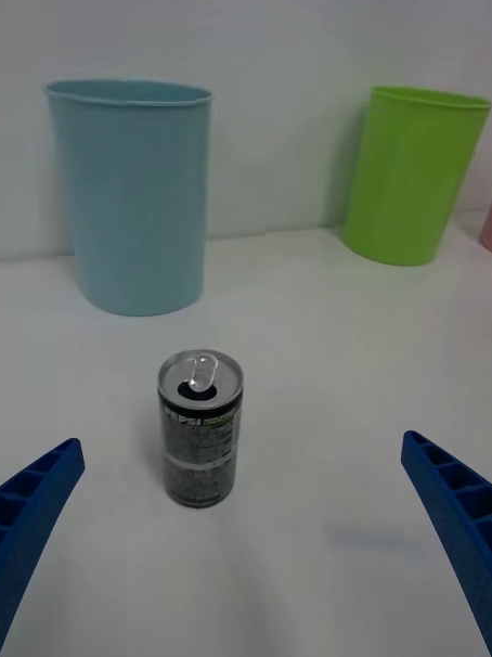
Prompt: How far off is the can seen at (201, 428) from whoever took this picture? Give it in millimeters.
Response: around 244 millimeters

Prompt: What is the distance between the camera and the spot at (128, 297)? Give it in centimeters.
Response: around 46.7 centimeters

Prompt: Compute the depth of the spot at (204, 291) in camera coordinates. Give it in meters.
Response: around 0.544 meters

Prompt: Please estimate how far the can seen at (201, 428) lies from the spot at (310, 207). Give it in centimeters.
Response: around 54.3 centimeters

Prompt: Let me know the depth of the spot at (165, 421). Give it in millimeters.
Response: around 252 millimeters

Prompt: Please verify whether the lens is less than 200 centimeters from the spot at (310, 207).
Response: yes

